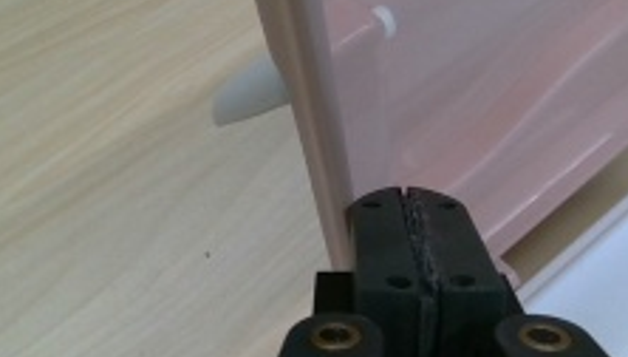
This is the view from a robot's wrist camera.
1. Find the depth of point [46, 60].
Approx. 35.6 centimetres
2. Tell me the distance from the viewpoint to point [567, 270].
Approx. 18.7 centimetres
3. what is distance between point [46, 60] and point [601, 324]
Approx. 31.4 centimetres
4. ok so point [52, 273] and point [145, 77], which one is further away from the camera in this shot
Point [145, 77]
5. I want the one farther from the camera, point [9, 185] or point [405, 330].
Point [9, 185]
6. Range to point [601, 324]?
Approx. 18.3 centimetres
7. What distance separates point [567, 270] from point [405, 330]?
Approx. 12.6 centimetres
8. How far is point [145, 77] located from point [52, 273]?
Approx. 11.7 centimetres
